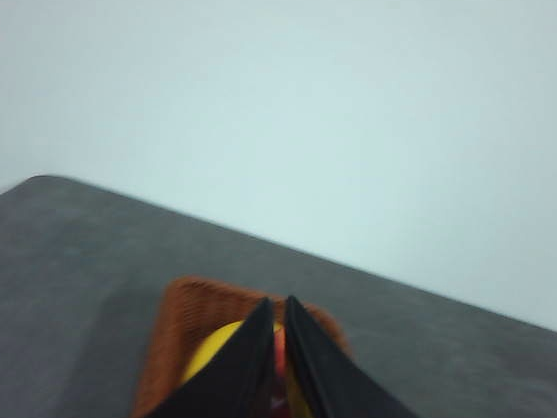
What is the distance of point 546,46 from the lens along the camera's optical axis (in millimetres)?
701

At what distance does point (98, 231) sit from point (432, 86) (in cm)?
55.3

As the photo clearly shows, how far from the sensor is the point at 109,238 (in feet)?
2.087

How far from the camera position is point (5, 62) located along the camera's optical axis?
0.680 metres

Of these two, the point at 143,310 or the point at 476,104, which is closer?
the point at 143,310

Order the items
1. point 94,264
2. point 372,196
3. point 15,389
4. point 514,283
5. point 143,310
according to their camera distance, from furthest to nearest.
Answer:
point 514,283, point 372,196, point 94,264, point 143,310, point 15,389

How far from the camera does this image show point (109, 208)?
2.349 feet

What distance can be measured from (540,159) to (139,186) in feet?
2.236

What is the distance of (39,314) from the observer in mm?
457

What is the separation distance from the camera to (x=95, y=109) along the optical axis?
2.343ft

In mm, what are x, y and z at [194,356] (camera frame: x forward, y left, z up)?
(407, 75, -131)

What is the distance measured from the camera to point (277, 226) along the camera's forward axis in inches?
31.88

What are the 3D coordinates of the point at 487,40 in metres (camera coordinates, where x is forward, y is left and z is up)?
(0.695, -0.321, 0.259)

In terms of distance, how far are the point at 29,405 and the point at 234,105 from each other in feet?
1.631

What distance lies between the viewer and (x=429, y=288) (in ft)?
2.855

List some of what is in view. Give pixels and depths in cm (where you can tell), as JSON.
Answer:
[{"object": "yellow fruit", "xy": [214, 349]}, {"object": "basket", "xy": [187, 321], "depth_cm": 48.2}]

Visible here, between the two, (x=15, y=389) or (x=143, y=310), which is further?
(x=143, y=310)

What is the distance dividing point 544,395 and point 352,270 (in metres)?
0.342
